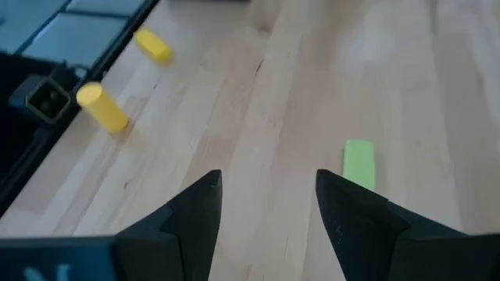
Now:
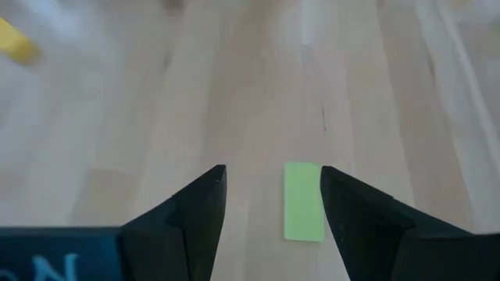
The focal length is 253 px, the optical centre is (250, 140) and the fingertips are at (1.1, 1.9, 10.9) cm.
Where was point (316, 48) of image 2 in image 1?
[378, 64]
